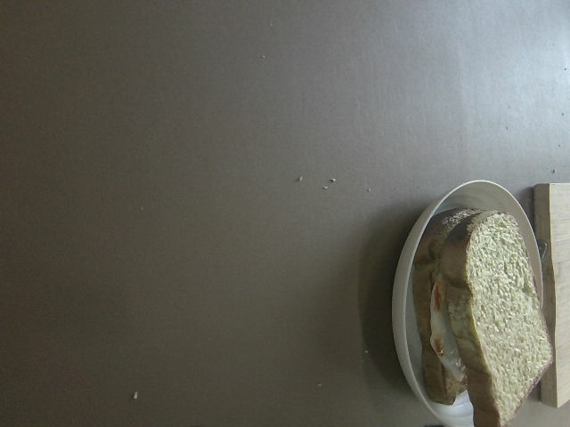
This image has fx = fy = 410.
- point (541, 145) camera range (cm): 46
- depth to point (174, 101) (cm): 22
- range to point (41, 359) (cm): 18
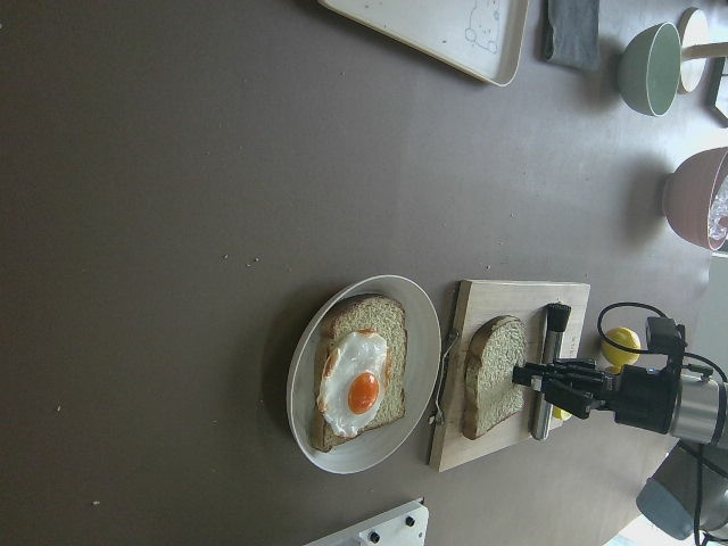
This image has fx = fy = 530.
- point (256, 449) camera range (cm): 47
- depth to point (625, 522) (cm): 130
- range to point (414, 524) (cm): 63
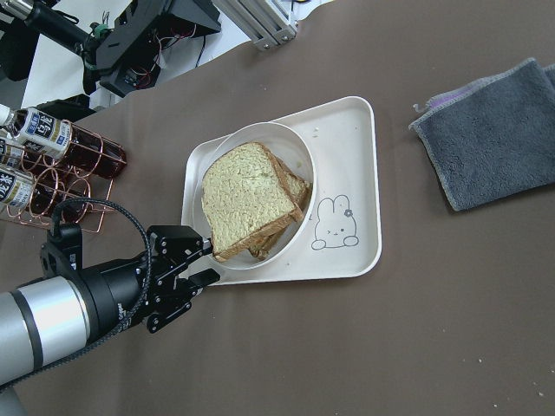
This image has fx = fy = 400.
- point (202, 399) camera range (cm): 51
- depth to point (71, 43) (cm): 110
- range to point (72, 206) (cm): 73
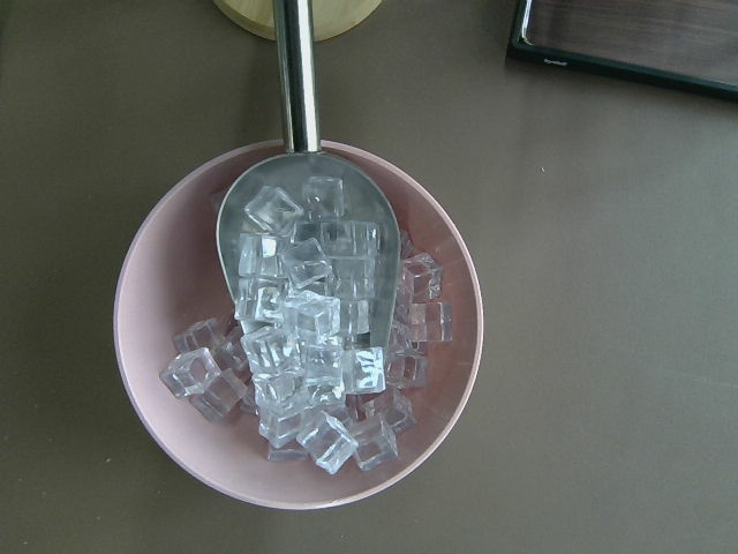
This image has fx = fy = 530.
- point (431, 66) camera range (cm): 38
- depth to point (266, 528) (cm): 38
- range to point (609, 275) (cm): 38
